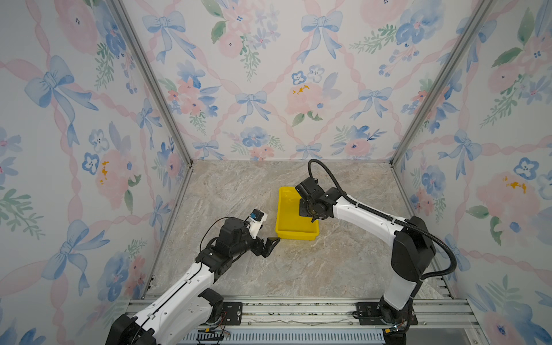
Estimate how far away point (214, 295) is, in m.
0.677
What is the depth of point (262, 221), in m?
0.707
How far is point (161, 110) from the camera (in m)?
0.968
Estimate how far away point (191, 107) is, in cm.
100.1
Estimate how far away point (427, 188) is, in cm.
99.7
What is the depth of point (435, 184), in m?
0.946
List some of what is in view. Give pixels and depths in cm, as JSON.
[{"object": "aluminium base rail frame", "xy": [359, 318], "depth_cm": 74.4}]
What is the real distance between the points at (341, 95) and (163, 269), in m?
1.053
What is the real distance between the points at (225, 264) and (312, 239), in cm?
44.2
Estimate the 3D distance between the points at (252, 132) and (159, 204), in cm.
56.0
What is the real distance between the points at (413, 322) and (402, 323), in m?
0.042
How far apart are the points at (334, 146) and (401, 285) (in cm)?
77.8
